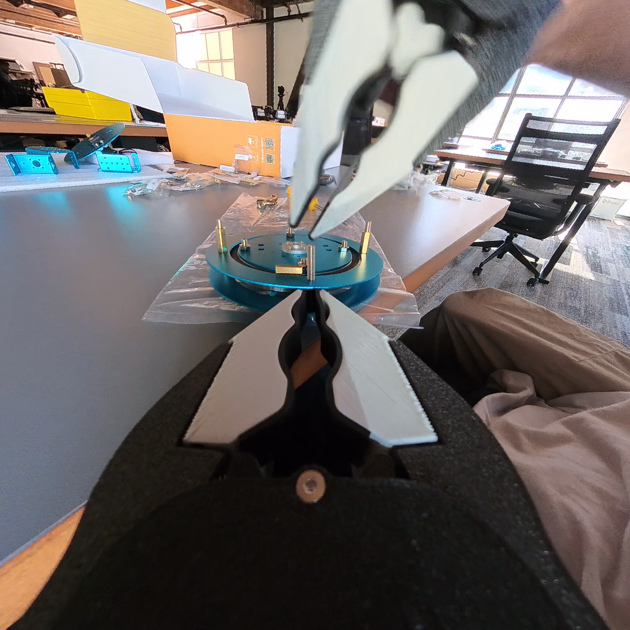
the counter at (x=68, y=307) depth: 0.160 meters
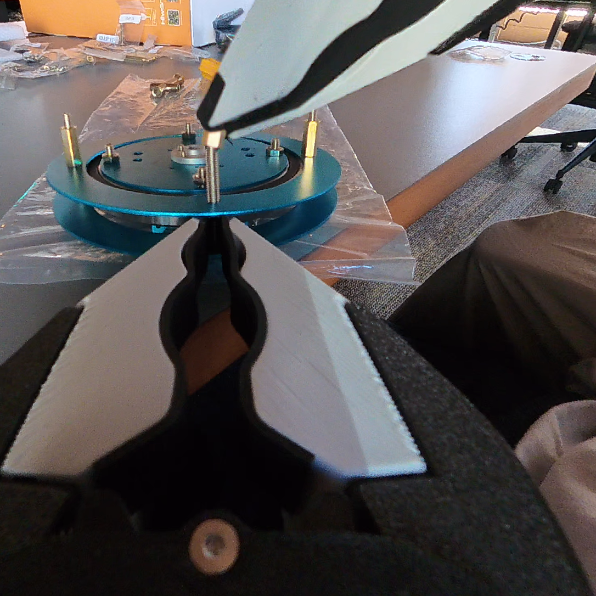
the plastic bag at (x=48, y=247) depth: 0.167 meters
